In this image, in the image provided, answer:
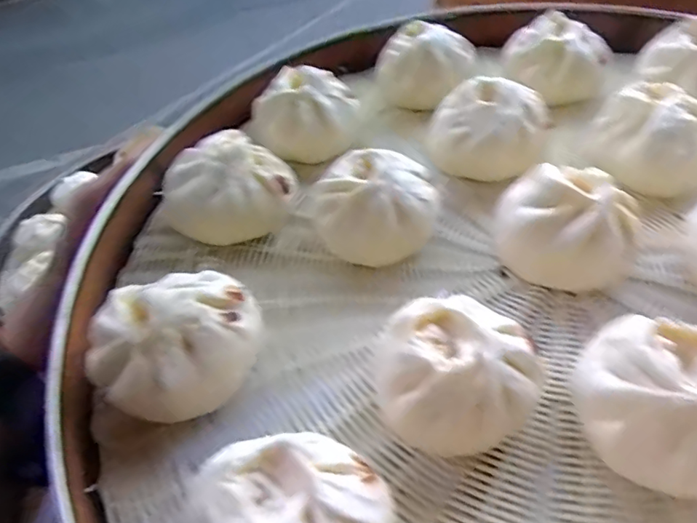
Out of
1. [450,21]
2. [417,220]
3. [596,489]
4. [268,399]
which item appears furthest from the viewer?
[450,21]

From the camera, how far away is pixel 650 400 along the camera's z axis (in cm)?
18.3

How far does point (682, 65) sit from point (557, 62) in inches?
3.06

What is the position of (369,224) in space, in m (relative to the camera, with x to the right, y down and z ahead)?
(0.011, -0.019, 0.269)

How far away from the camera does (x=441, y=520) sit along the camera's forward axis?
200 millimetres

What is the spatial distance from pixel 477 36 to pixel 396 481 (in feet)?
1.128

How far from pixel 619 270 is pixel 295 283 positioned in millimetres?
163

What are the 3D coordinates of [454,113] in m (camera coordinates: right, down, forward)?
(0.062, -0.087, 0.306)

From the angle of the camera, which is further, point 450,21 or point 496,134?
point 450,21

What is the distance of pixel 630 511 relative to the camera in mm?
197

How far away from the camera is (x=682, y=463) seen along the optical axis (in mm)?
178

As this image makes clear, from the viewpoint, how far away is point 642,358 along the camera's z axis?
0.189 meters

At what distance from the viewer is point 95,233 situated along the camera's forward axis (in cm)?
27.9

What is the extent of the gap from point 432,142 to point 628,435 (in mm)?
196

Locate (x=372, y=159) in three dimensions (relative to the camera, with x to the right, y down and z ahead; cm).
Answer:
(1.2, -5.3, 27.3)

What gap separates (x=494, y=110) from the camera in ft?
0.982

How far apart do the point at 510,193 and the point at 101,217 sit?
0.711 feet

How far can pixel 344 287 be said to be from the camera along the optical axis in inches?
11.13

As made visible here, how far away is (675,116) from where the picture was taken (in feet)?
0.933

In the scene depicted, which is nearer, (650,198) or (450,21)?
(650,198)

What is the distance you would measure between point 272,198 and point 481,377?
16.1cm

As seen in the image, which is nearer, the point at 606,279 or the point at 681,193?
the point at 606,279

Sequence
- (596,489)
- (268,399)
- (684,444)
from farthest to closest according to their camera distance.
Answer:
1. (268,399)
2. (596,489)
3. (684,444)
